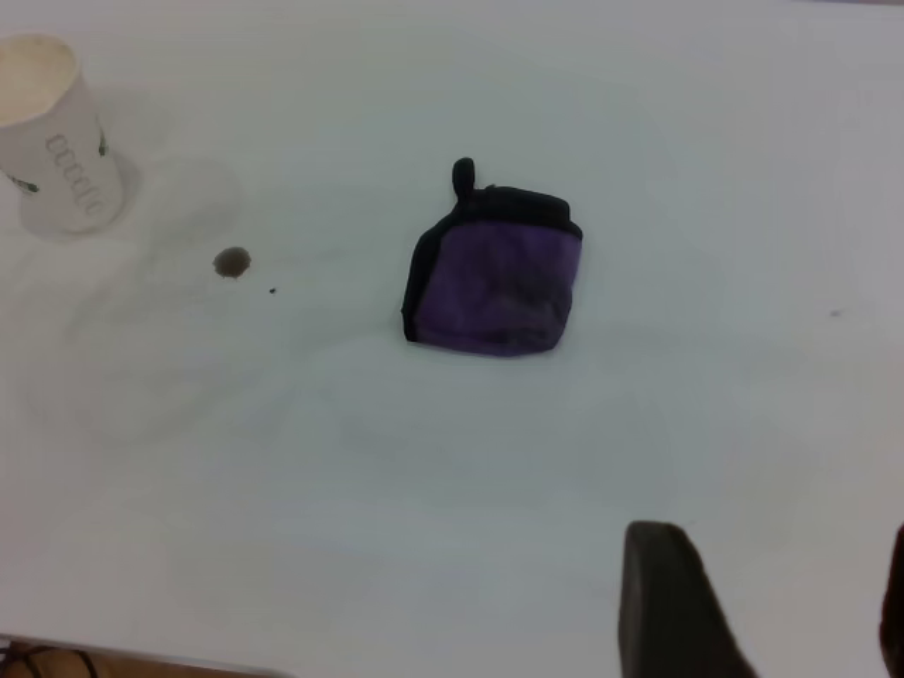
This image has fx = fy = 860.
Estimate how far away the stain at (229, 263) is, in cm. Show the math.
Physical size ≈ 2.6 cm
Edges: (219, 274), (245, 248)
Apparent size = √((245 - 219)² + (274 - 248)²) = 37 px
Depth = focal length × physical size / apparent size = 860 × 2.6 / 37 = 60.4 cm
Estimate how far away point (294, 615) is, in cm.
46.4
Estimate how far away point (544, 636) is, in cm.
45.0
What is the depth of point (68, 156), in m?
0.56
